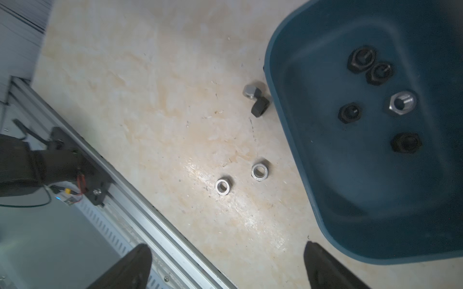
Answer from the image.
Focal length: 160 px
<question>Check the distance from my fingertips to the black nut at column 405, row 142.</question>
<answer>Roughly 22.8 centimetres.</answer>
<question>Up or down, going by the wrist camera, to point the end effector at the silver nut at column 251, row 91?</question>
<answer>Up, in the image.</answer>
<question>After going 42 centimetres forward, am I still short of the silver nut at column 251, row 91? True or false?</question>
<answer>False</answer>
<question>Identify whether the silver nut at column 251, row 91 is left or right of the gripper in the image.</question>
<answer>The silver nut at column 251, row 91? right.</answer>
